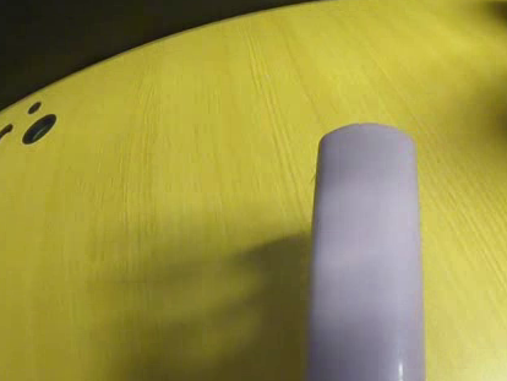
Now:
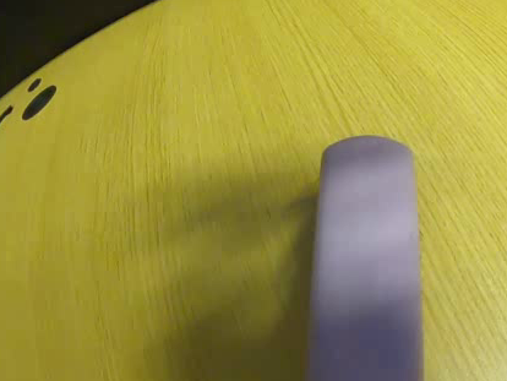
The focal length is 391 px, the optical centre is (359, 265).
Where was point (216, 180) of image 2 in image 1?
[201, 218]
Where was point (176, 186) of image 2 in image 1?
[167, 220]
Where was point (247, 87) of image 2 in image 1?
[231, 138]
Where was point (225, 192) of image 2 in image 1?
[208, 229]
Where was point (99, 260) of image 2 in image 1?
[97, 274]
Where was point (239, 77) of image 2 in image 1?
[225, 128]
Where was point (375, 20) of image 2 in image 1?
[344, 84]
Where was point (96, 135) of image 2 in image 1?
[95, 161]
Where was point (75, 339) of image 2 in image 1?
[71, 339]
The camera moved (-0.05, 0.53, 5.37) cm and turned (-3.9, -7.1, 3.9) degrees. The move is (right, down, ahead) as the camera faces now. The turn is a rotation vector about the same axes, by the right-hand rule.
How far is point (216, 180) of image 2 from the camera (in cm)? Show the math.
Match in image 1: (201, 218)
Lens distortion: too large to triangulate
Estimated depth ~ 18.8 cm
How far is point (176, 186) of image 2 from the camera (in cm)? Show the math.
Match in image 1: (167, 220)
Lens distortion: too large to triangulate
Estimated depth ~ 18.9 cm
